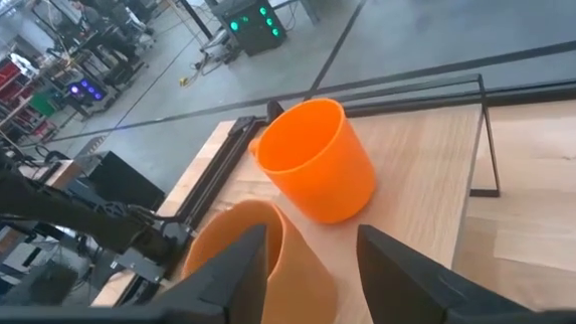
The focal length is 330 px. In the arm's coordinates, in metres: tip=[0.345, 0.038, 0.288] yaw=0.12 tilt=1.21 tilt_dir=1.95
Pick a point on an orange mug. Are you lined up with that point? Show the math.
Orange mug: at (317, 160)
Going straight down, the gripper lands: below the image
Error right in the image ≈ -0.035 m
Error up in the image ≈ 0.127 m
Image right, in the arm's axes = (cos(yaw), sin(yaw)) = (cos(0.12), sin(0.12)) = (0.993, 0.120)
Image up, in the arm's axes = (-sin(yaw), cos(yaw)) = (-0.120, 0.993)
Move = error right × image right + error up × image up = -0.035 × (0.993, 0.120) + 0.127 × (-0.120, 0.993) = (-0.050, 0.122) m
Goal = tip + move = (0.345, 0.038) + (-0.050, 0.122) = (0.295, 0.160) m
Length of the move = √((-0.050)² + 0.122²) = 0.132 m
Lined up (within 0.02 m)? 0.132 ≥ 0.02, so no
